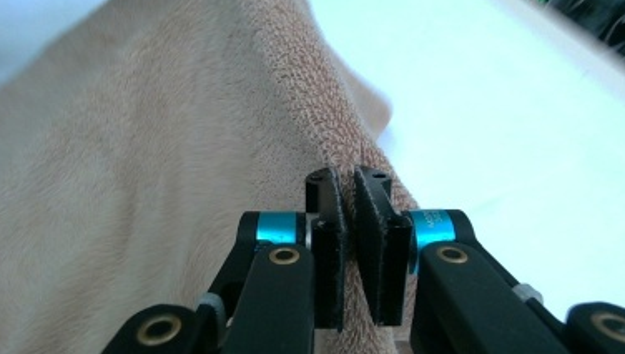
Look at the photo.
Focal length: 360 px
Q: Find the difference in distance from the camera, the surface at [477, 103] versus the surface at [290, 147]. I need it in cm.
A: 14.4
Q: Find the difference in distance from the camera, the surface at [413, 82] versus the surface at [378, 228]. I need it in cm.
A: 24.3
Q: Find the difference in distance from the camera, the surface at [439, 62] versus the surface at [469, 157]. I need it in cm.
A: 6.3
